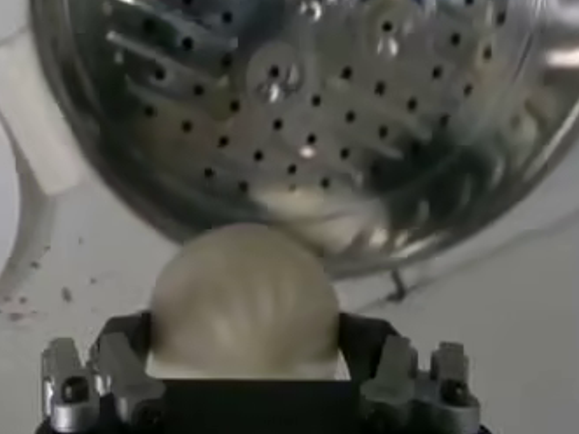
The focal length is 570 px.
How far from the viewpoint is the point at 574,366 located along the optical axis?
54.5 centimetres

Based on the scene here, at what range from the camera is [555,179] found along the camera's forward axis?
0.551 metres

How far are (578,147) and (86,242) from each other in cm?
44.8

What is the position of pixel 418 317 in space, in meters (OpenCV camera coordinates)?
(0.127, 0.100, 0.597)

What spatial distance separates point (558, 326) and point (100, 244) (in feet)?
1.414

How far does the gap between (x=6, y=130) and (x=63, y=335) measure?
0.692 ft

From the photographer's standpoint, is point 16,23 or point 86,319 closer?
point 16,23

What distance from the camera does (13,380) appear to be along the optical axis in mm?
554

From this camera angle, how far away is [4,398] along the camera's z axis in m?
0.561

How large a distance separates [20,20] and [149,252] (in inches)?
8.92

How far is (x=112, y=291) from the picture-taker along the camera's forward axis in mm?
529

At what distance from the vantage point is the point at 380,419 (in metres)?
0.157

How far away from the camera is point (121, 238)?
508 mm

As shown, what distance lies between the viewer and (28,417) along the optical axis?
57.7 centimetres

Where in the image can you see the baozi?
(240,300)

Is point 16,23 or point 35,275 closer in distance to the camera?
point 16,23

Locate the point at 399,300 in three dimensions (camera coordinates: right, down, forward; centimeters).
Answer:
(10.5, 8.0, 58.1)
